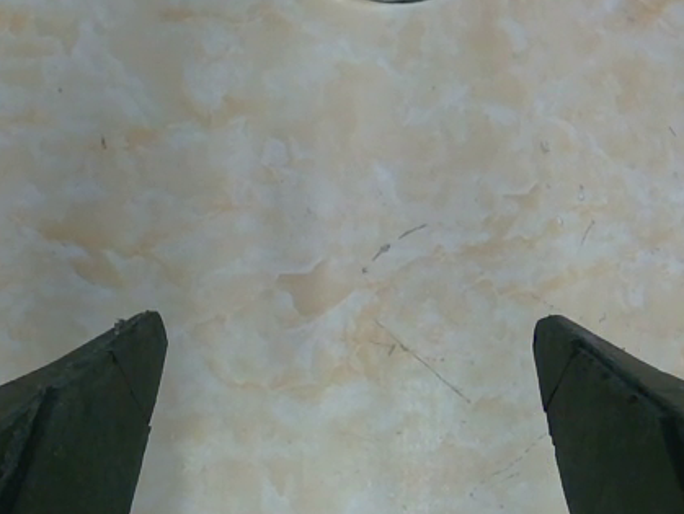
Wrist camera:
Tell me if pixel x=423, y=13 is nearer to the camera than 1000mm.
Yes.
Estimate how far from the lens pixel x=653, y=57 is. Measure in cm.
Roughly 43.9cm.
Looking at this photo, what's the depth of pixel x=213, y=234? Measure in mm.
About 342mm from the camera.
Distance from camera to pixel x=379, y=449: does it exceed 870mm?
No.
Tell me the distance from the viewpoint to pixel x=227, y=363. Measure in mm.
338mm, roughly.
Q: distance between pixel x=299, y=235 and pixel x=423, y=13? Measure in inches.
Just about 6.3in.
